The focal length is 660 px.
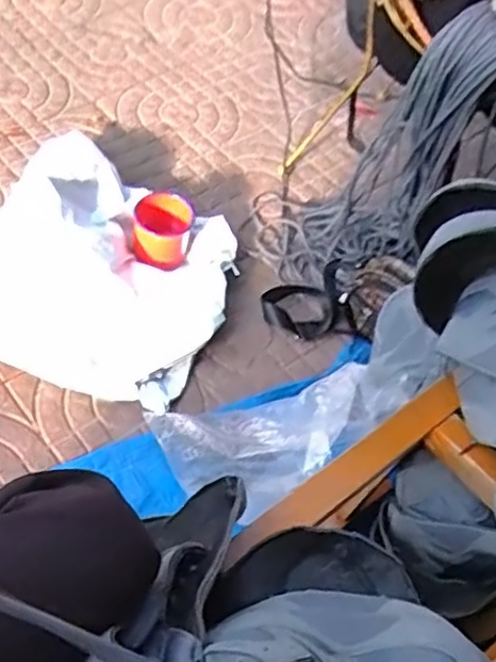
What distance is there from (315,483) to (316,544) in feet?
0.231

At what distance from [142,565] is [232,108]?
3.996ft

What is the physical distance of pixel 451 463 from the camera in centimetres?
63.5

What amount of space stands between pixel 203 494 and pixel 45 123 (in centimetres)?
103.9

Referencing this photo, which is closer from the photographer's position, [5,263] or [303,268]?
[5,263]

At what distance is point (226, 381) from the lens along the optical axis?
1043 millimetres

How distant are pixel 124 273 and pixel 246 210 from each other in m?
0.320

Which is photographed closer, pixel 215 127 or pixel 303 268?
pixel 303 268

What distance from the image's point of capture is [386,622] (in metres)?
0.452

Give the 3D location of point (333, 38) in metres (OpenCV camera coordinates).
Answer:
(0.177, -0.651, 1.661)

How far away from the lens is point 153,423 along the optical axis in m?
0.911

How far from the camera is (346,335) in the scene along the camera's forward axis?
1.122 m

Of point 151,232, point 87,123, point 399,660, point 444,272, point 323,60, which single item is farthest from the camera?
point 323,60

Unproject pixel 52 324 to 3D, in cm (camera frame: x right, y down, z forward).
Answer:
(-29.8, -0.8, 97.8)

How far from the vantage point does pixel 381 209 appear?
1.151 meters

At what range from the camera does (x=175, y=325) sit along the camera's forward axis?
1.020 m

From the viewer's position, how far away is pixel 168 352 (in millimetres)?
986

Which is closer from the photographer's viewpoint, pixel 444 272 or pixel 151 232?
pixel 444 272

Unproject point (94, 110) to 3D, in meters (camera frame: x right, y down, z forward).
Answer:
(-0.318, -0.439, 1.369)

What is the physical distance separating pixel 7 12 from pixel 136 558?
155.8 cm

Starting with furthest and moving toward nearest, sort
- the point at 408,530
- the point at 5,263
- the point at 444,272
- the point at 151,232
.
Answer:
the point at 151,232 > the point at 5,263 > the point at 408,530 > the point at 444,272

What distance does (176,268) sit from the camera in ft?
3.671

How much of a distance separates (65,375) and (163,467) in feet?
0.664
